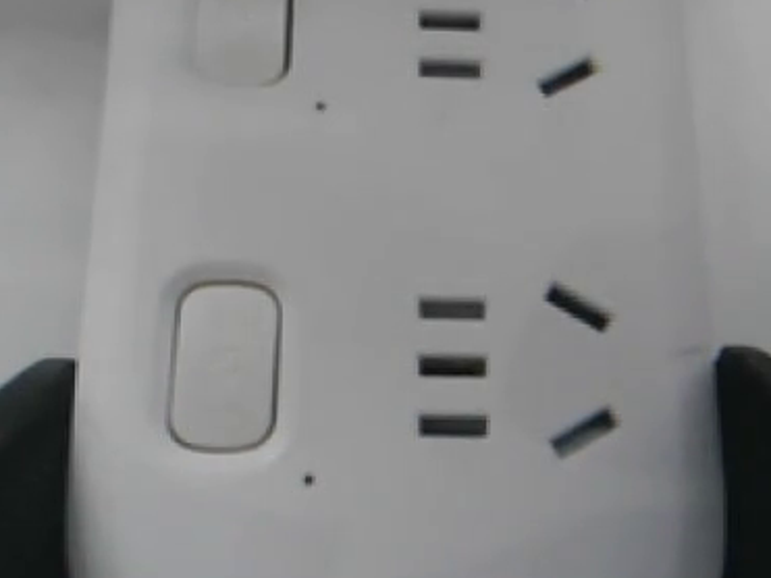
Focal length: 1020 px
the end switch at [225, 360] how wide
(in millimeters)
11 millimeters
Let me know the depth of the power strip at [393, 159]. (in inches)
4.5 inches
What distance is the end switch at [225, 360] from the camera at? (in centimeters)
10.7 centimeters
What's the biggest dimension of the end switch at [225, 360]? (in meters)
0.017 meters
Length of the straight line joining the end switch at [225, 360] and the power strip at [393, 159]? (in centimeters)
2.9 centimeters
